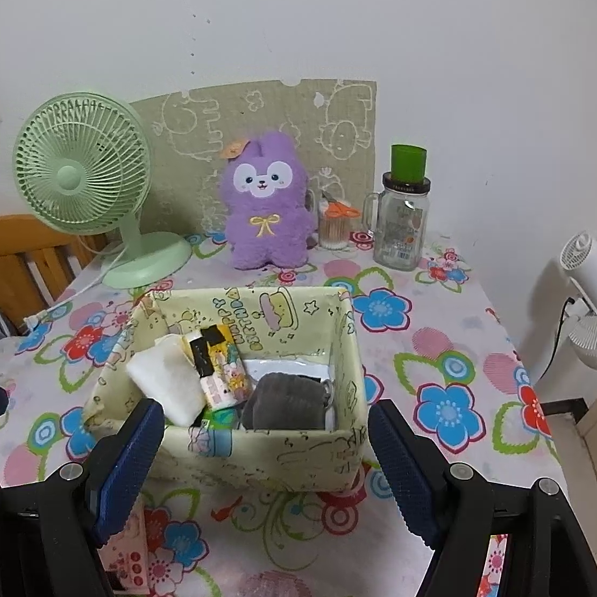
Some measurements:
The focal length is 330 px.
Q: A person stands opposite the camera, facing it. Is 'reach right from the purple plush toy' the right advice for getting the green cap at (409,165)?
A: No
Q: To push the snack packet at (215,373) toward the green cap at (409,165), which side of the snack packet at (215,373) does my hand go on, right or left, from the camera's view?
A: Left
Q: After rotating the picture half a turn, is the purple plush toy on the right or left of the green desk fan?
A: Left
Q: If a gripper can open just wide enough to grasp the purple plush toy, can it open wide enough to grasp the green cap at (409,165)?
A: Yes
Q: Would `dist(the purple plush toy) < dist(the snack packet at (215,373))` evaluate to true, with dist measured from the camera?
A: No
